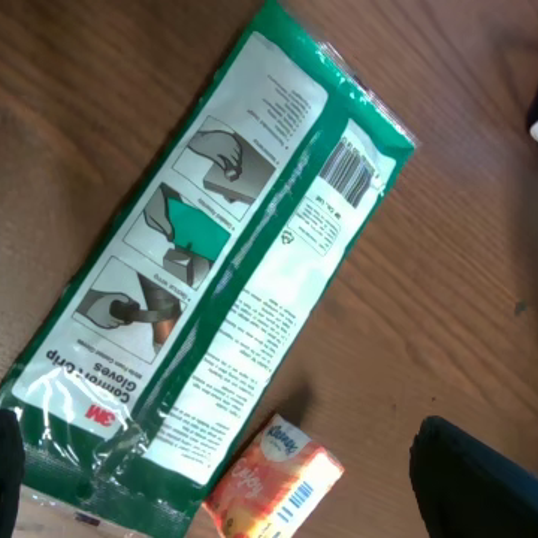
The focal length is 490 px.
Along the camera's viewing axis, the green pack at [138, 378] is 27 centimeters out.
